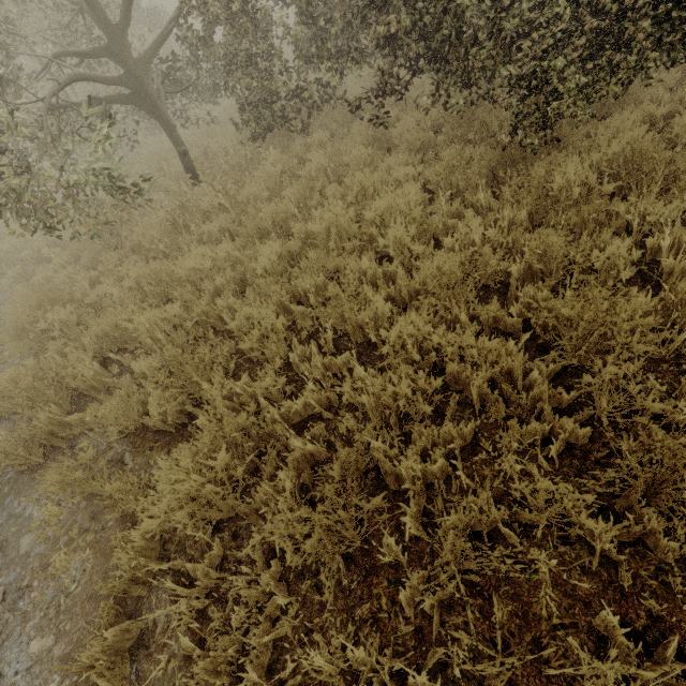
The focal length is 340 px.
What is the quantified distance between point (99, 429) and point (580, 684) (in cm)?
444

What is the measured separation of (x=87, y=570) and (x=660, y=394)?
4.52 m

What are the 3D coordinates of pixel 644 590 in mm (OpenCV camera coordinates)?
(1593, 1304, 1811)

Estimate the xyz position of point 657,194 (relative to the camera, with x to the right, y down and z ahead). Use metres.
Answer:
(3.27, -1.55, 3.57)

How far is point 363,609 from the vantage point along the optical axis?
2.05m

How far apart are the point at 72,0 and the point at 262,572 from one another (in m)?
10.7

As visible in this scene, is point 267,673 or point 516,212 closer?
point 267,673

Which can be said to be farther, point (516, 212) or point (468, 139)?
point (468, 139)

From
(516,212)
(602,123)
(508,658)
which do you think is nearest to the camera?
(508,658)

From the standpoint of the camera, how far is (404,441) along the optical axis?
2742 millimetres

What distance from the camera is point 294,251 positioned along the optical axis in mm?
4664

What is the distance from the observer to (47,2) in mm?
11602

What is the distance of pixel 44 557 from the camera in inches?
116

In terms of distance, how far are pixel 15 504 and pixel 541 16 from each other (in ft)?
24.9

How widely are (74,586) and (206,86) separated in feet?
35.3

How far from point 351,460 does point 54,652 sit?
8.20ft

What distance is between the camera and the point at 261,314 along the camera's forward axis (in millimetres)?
3479

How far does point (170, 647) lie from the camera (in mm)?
2240

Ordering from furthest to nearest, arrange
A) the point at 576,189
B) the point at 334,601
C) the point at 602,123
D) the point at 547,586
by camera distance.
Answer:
the point at 602,123
the point at 576,189
the point at 334,601
the point at 547,586

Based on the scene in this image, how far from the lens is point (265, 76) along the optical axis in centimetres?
741

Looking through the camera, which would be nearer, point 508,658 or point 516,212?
point 508,658

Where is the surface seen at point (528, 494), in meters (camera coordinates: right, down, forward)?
(1.19, 0.97, 2.20)

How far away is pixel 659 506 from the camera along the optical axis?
2.02 meters
